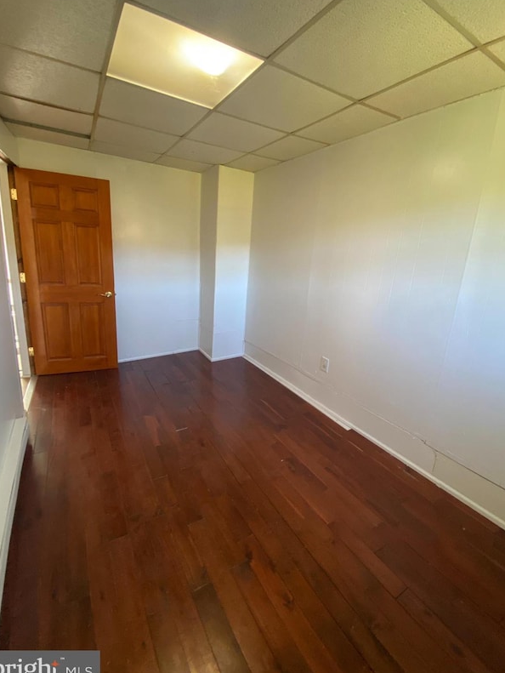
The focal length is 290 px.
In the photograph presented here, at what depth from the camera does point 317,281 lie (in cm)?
285

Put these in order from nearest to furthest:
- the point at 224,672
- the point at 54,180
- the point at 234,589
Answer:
the point at 224,672 < the point at 234,589 < the point at 54,180

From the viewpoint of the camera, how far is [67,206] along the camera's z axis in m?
3.05

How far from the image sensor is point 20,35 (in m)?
1.32

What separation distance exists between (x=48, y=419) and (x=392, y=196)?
3316 mm

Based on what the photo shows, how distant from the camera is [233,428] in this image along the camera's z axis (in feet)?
8.47

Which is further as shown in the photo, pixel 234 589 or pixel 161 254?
pixel 161 254

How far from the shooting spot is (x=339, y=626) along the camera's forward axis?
1.29 meters

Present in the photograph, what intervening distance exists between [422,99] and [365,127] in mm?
474

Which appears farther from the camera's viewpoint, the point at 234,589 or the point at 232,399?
the point at 232,399

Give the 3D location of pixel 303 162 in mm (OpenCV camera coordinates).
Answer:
(501, -1740, 2857)

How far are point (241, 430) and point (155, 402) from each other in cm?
94

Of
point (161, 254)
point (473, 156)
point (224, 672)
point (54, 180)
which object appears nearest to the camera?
point (224, 672)

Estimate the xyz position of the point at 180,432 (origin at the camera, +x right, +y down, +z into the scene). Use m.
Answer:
(-0.60, 0.79, 2.48)

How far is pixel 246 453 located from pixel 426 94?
103 inches

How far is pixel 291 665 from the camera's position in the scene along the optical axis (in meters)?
1.17

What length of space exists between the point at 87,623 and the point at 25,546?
568 mm

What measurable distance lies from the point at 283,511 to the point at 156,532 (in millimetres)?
733

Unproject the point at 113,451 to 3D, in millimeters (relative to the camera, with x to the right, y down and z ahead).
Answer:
(-1043, 854, 2238)

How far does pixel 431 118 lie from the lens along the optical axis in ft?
6.03

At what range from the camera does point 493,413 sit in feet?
5.83

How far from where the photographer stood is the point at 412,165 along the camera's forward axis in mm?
1976

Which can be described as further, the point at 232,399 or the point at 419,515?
the point at 232,399
